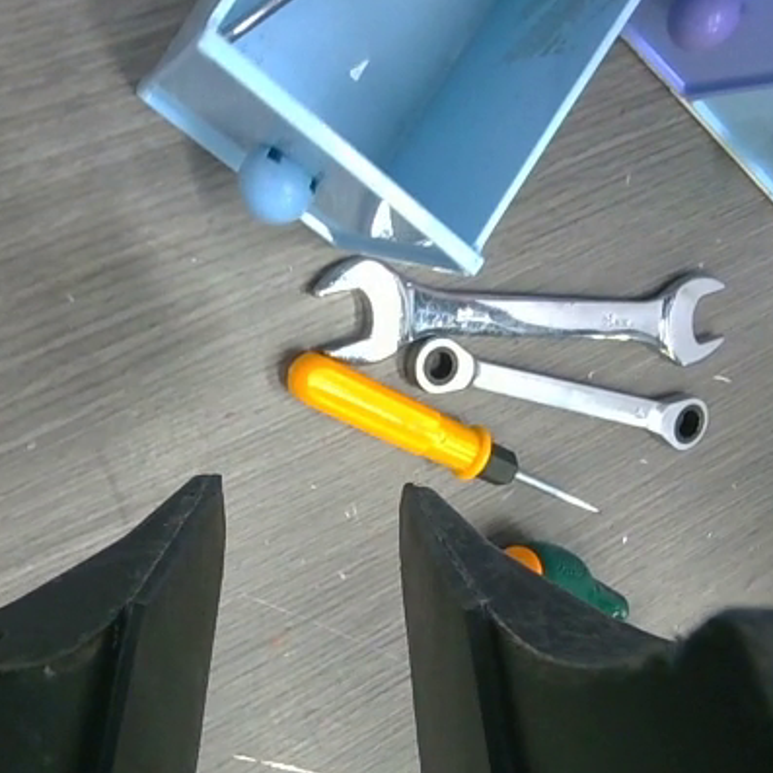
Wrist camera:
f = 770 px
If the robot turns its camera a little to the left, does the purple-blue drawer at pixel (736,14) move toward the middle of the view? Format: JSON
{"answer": "no"}
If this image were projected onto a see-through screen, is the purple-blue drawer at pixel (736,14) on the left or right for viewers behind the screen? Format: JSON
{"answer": "left"}
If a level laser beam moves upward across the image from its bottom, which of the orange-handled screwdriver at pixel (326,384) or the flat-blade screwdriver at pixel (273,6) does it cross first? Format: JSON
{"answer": "the orange-handled screwdriver"}
